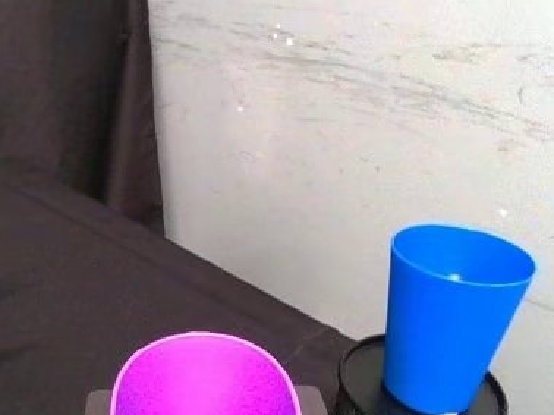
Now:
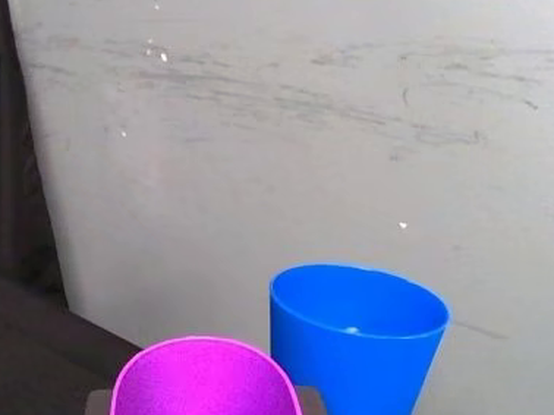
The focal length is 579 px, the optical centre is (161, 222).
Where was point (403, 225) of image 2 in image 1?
[503, 212]
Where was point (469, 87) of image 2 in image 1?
out of view
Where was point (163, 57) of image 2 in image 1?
[288, 42]
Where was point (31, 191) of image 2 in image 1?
[146, 154]
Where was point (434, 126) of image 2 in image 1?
[545, 123]
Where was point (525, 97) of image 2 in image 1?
out of view
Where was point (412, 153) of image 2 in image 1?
[520, 146]
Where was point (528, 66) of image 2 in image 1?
out of view
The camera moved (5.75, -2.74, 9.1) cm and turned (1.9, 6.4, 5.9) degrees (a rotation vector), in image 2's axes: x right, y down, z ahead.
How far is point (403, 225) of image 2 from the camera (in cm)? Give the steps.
Same point in image 1: (503, 212)
Lens distortion: small
With the camera's turn undone = (503, 212) rotated by (-1.9, -6.4, -5.9) degrees = (419, 201)
Disparity in y = 201 - 225 = -24 px
Pixels from centre = 201 - 222 = -21 px
Depth = (focal length * move down - pixels from centre * move ahead) / disparity = (579 * (-2.74) - (-21) * 9.1) / (-24) = (-1586.46 - (-191.1)) / (-24) = -1395.36 / (-24) = 58.1 cm
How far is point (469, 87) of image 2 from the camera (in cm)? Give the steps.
Same point in image 1: out of view, so can't triangulate
Depth ≈ 49.1 cm
